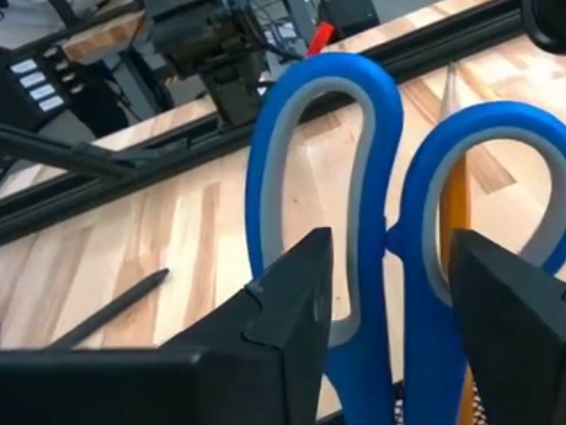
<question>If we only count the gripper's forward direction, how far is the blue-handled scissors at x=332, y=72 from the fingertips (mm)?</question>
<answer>Around 7 mm forward.</answer>
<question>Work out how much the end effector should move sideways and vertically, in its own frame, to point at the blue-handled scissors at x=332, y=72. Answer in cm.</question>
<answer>Move 1.5 cm left and 4.0 cm up.</answer>
